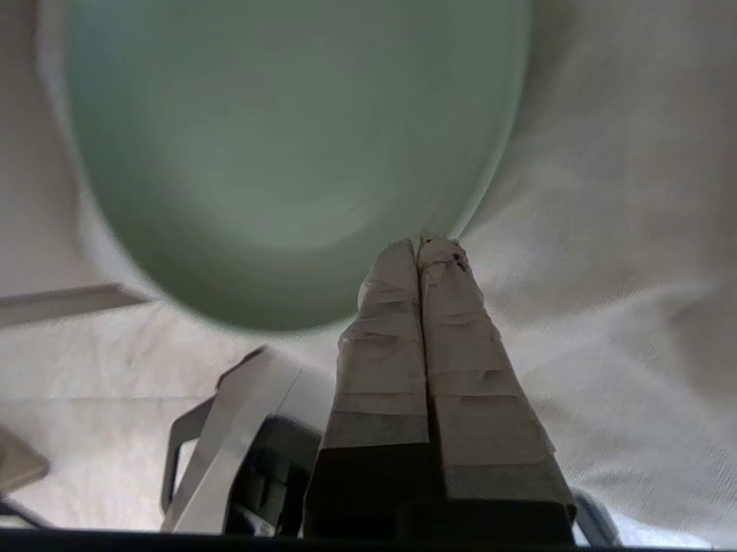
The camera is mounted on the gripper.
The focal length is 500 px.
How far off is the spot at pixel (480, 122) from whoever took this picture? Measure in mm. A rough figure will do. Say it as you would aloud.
One hundred forty-three millimetres.

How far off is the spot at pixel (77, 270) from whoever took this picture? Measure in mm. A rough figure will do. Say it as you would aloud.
Two hundred ninety-four millimetres.

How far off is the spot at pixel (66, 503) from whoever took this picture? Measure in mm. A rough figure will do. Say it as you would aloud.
One thousand two hundred sixty-one millimetres.

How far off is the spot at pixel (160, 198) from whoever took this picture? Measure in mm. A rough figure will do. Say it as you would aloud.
Two hundred twenty-four millimetres.

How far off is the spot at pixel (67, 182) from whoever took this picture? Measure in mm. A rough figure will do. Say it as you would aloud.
Two hundred seventy-four millimetres.

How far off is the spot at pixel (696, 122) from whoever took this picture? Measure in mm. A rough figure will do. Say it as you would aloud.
One hundred sixteen millimetres.

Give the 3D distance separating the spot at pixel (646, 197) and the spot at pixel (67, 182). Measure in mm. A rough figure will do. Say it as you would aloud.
Two hundred eighty-three millimetres.

